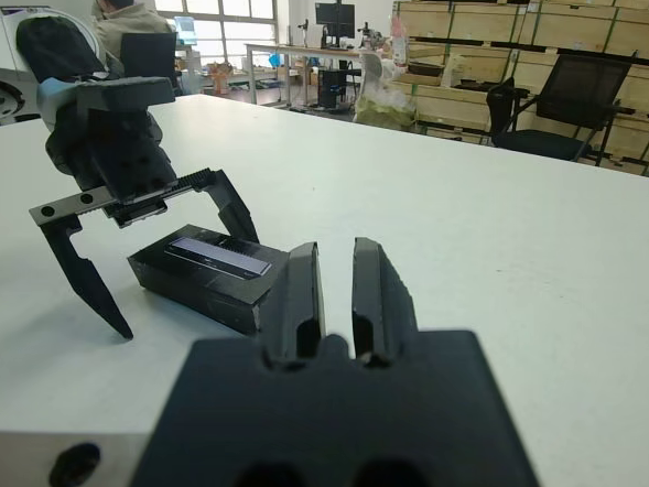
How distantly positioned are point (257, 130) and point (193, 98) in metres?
0.41

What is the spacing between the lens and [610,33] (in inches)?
75.97

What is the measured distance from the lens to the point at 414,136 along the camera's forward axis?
66.6cm

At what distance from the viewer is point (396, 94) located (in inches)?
97.73

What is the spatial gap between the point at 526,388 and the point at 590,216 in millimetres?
296

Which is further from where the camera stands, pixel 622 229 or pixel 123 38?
pixel 123 38

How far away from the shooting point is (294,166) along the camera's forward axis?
482 mm

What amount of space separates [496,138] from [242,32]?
3.71 meters

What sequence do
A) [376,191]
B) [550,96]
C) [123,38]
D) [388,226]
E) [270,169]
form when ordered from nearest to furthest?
[388,226], [376,191], [270,169], [123,38], [550,96]

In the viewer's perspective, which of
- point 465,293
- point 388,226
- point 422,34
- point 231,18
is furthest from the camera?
point 231,18

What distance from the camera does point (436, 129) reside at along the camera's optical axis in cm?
263.3

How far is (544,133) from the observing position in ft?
6.88

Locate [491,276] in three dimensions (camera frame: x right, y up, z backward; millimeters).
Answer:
(139, -27, -264)

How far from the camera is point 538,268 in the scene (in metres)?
0.28

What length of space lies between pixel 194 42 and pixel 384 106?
107.28 inches

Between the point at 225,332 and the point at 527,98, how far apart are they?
2.69m

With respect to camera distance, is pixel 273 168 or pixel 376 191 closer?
pixel 376 191

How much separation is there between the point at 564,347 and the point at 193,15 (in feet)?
15.78

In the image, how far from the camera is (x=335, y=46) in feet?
12.11

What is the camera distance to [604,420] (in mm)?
156

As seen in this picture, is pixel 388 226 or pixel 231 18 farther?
pixel 231 18

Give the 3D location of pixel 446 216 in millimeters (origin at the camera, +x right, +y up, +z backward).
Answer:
(135, 30, -356)

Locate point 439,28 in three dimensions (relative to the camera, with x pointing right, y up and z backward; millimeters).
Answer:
(882, 1654, -2551)
